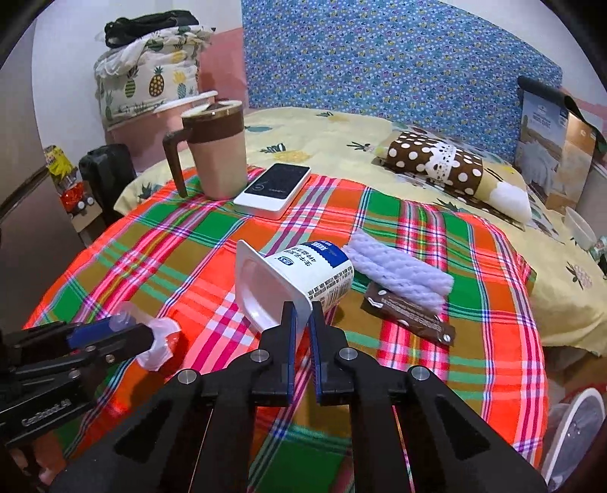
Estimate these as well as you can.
Which of the spot at (341, 448) or the brown snack wrapper near (408, 313) is the shorter distance from the camera?
The spot at (341, 448).

Can you tell how far the spot at (286, 352) is from the camera (inches)? Round it. Write numbers in words.
Three inches.

What is the distance between the camera and the spot at (458, 335) (inches)? Round it. Write numbers in words.
Seven inches.

Need depth of the polka-dot pillow near (436, 163) from the camera. In inches, please. Round it. Write numbers in words.
Twenty-one inches.

Is the spot at (343, 408) in excess of 3 inches from the lens? Answer yes or no.
Yes.

what depth is the spot at (131, 372) at
In inches, please. Round it. Write numbers in words.
Six inches.

